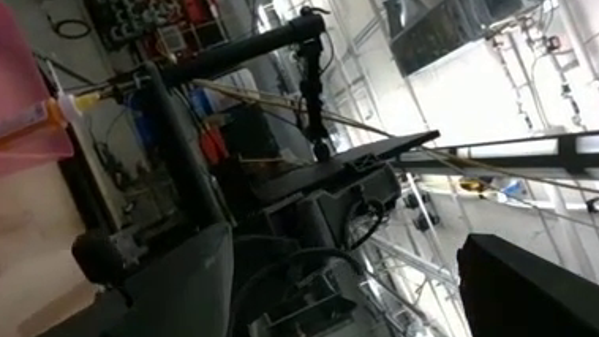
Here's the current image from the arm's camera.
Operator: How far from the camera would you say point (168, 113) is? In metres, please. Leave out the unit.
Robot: 1.049
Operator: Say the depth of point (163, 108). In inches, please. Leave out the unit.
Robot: 41.4
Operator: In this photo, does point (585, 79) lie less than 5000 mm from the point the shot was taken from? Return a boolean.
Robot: True
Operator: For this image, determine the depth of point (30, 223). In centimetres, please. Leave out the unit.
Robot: 55.0
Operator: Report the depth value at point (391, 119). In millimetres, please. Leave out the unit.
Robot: 4683
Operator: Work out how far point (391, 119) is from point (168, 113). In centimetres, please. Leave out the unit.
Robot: 381.4
